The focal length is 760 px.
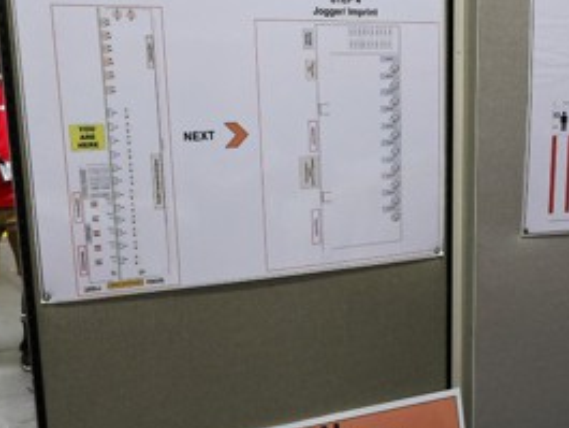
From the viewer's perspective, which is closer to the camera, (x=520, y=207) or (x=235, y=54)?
(x=235, y=54)

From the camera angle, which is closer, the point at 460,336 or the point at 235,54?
the point at 235,54

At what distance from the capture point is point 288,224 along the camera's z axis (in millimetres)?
1561

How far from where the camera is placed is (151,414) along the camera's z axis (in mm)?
1550

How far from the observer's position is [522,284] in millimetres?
1754

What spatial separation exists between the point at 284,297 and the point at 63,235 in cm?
45

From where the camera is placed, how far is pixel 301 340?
1.63 meters

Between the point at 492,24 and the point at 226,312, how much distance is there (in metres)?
0.83

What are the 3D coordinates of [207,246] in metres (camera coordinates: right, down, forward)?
(-0.14, 0.06, 1.51)

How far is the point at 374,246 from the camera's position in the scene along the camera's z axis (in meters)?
1.64

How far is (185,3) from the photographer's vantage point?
1.41 meters

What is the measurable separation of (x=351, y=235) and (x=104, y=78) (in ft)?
1.91

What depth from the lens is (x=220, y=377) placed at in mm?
1585

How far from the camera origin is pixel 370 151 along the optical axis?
1589 millimetres

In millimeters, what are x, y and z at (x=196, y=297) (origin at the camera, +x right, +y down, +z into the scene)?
(-163, 164, 1533)

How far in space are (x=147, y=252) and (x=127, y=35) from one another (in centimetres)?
40

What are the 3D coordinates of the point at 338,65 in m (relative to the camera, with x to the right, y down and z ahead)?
(0.12, -0.30, 1.53)

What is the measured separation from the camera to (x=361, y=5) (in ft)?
5.00

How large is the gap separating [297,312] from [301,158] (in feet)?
1.07

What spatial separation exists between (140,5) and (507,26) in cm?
77
